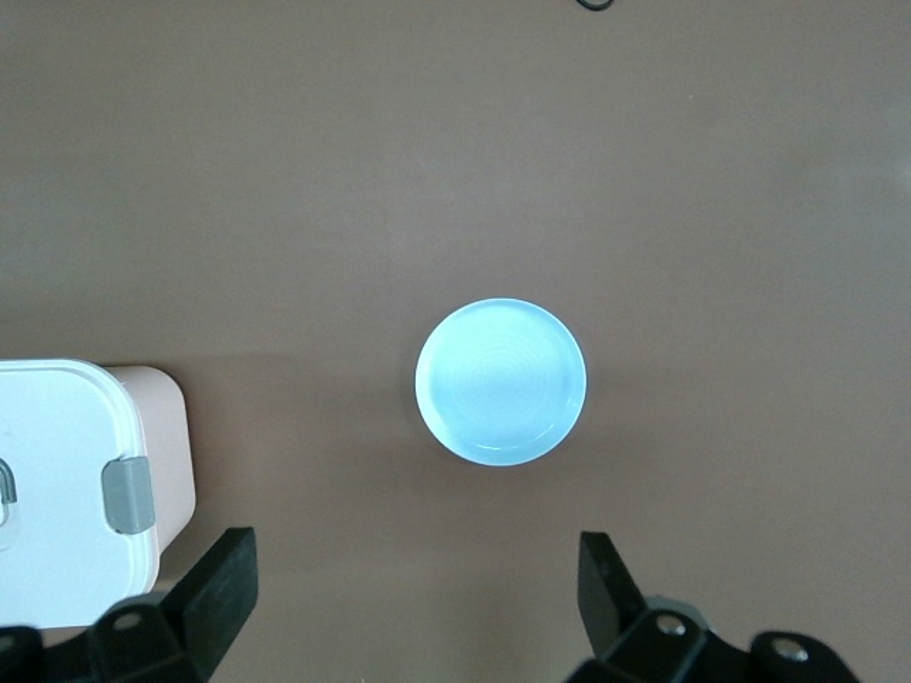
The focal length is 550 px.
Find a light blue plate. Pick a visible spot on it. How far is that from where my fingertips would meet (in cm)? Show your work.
Where the fingertips would meet: pixel (423, 544), depth ≈ 16.4 cm
Light blue plate: pixel (501, 366), depth ≈ 60.8 cm
Ahead = object depth - fingertip depth = 60.8 - 16.4 = 44.4 cm
Right of the fingertips ≈ 5.7 cm
Down from the fingertips ≈ -3.5 cm
Straight-line distance = sqrt(ahead^2 + right^2 + down^2) = sqrt(44.4^2 + 5.7^2 + (-3.5)^2) = 44.9 cm
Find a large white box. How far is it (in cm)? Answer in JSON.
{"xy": [96, 470], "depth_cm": 46.4}
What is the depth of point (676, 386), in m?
0.61
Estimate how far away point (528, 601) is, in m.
0.65
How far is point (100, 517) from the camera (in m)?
0.47
